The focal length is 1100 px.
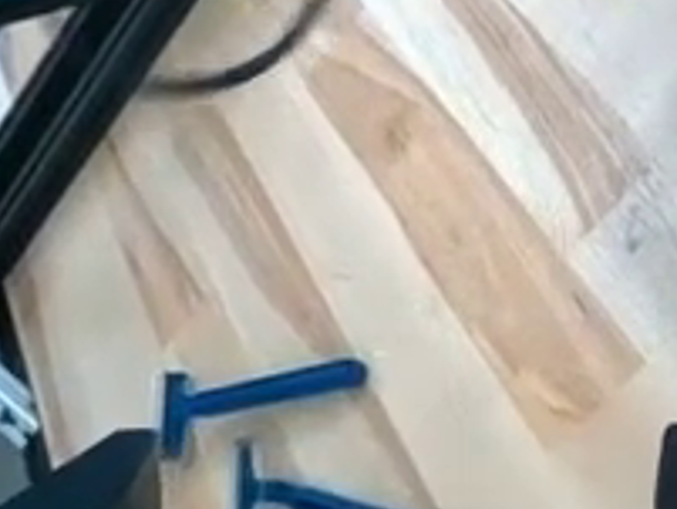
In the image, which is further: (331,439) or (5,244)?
(5,244)

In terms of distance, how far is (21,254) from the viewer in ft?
2.097

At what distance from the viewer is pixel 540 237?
14.57 inches

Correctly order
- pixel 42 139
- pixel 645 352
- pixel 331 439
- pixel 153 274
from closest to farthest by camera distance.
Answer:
pixel 645 352 → pixel 331 439 → pixel 153 274 → pixel 42 139

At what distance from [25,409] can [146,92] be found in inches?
7.05

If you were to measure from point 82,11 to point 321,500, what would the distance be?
0.332 meters

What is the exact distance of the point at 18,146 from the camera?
25.09 inches

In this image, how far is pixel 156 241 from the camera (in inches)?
21.28

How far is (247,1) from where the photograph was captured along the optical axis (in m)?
0.542

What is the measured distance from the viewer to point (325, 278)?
0.443 m

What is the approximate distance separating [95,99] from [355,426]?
0.275m

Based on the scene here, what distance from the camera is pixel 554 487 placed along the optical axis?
0.337 meters

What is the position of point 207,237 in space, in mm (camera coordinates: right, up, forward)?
(-61, 7, 510)

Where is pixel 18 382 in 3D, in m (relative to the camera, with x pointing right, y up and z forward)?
(-0.173, -0.069, 0.591)

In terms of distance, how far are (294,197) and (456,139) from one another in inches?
3.50

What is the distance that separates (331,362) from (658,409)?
136mm

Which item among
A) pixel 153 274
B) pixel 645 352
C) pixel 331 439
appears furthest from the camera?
pixel 153 274

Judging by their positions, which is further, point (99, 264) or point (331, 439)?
point (99, 264)

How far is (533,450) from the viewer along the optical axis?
34.8 cm

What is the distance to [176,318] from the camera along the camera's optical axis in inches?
20.06

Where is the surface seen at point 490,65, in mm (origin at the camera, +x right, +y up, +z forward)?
(56, 69, 410)

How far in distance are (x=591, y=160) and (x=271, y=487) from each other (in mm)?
171

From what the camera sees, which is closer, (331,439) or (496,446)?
(496,446)
